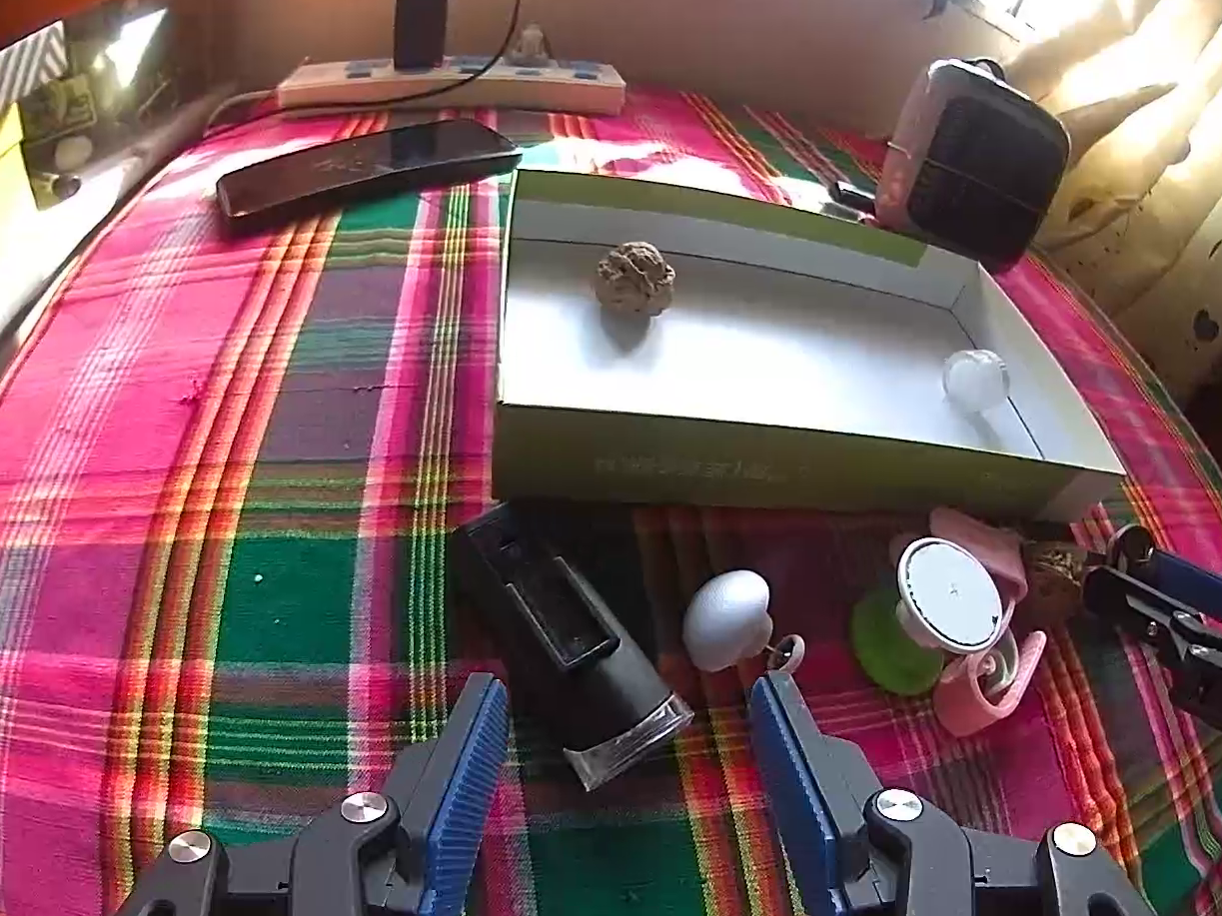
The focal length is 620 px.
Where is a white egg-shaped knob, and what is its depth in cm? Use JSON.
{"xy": [724, 624], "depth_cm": 13.7}
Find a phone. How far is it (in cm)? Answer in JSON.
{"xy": [458, 151], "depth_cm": 27.2}
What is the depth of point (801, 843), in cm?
8.1
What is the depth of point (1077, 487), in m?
0.19
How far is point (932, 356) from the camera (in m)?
0.26
